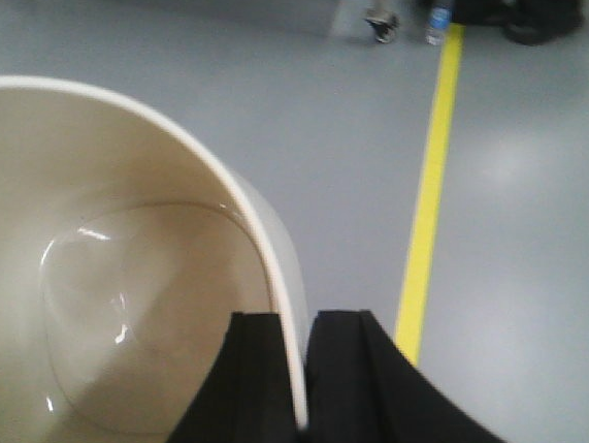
pixel <327, 218> depth (from camera): 4 feet
further back: pixel <575, 101> or pixel <324, 280>: Pixel <575, 101>
nearer of pixel <311, 5> and pixel <225, 346>: Pixel <225, 346>
